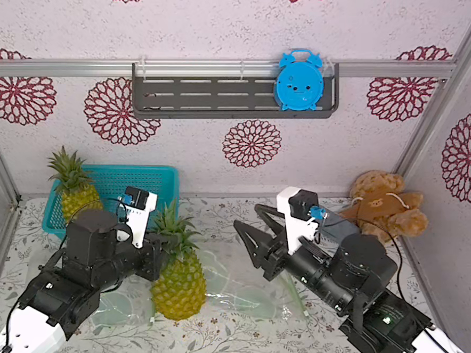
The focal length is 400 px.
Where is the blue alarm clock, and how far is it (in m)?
(300, 82), 0.902 m
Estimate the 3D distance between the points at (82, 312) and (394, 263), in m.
0.397
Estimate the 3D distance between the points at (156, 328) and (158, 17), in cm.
71.0
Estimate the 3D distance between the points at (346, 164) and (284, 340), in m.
0.588
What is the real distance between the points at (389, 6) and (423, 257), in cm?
66.5
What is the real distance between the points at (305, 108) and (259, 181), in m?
0.372
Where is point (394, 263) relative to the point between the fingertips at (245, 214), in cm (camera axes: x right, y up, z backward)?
15.5, -6.8, 16.1
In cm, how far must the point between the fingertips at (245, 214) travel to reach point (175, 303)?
23.6
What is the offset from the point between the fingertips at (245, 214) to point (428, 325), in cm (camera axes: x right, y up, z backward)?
20.6, -14.6, 14.4
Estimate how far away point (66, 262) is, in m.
0.547
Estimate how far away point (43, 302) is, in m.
0.504
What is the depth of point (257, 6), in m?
0.858
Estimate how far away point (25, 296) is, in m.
0.509
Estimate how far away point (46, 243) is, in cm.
112.3
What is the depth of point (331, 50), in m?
0.931
